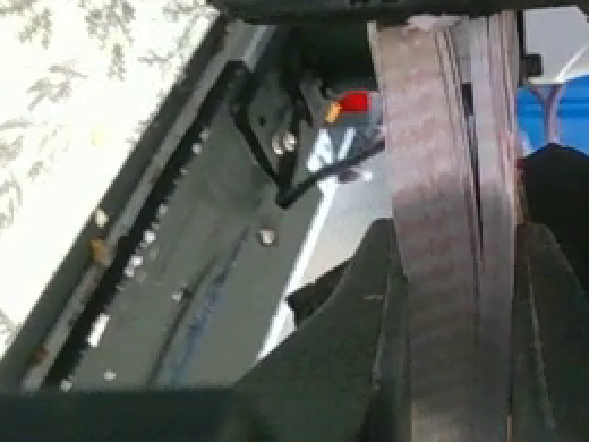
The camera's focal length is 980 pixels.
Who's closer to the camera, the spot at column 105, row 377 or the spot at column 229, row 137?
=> spot at column 105, row 377
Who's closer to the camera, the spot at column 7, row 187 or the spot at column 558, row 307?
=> spot at column 558, row 307
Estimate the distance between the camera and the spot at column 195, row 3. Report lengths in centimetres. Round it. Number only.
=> 51
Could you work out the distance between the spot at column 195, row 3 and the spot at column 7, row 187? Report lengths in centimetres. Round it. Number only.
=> 16
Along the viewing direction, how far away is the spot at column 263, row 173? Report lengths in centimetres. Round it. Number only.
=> 57
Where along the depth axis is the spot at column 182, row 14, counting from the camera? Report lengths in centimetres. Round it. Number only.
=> 50
